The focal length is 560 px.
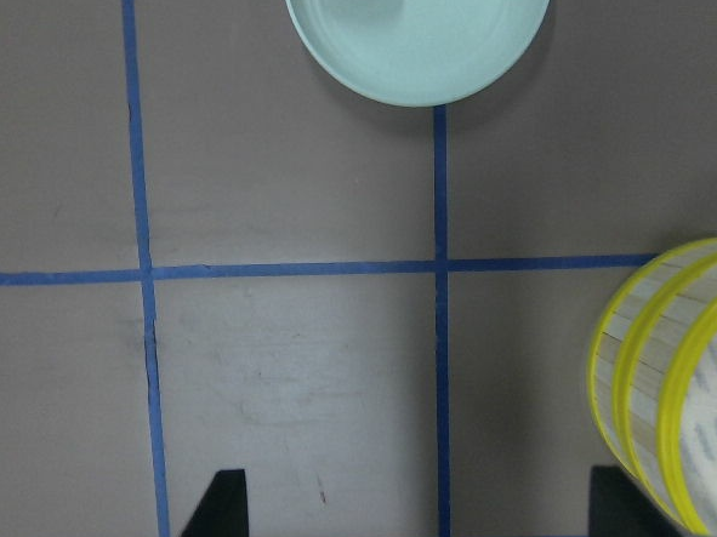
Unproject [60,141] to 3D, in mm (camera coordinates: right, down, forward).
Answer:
(-240, -102, 458)

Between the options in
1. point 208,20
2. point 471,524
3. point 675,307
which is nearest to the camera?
point 675,307

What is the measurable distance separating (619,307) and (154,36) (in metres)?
0.421

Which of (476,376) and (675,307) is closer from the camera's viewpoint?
(675,307)

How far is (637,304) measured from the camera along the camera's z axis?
40.7 cm

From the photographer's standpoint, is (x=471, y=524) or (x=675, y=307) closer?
(x=675, y=307)

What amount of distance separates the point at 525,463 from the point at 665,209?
0.783ft

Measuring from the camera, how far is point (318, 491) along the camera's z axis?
477mm

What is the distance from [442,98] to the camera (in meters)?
0.420

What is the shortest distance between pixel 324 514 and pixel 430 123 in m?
0.340

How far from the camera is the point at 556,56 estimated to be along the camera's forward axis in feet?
1.436

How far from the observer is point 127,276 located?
18.35 inches

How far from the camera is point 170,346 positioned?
47.0 cm

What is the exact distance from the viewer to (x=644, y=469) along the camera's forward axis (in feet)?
1.198

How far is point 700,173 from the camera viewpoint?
441 millimetres

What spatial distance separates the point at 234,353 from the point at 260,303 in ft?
0.155

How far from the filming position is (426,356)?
464 millimetres

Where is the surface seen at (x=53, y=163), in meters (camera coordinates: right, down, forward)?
(-0.246, -0.085, 0.459)

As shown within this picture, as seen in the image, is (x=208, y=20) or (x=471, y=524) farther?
(x=471, y=524)

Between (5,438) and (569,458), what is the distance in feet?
1.575

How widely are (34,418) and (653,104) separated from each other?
57.0cm

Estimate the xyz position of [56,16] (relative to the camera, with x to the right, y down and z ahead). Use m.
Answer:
(-0.238, -0.199, 0.448)

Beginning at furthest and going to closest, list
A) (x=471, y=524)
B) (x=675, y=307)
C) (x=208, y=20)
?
1. (x=471, y=524)
2. (x=208, y=20)
3. (x=675, y=307)
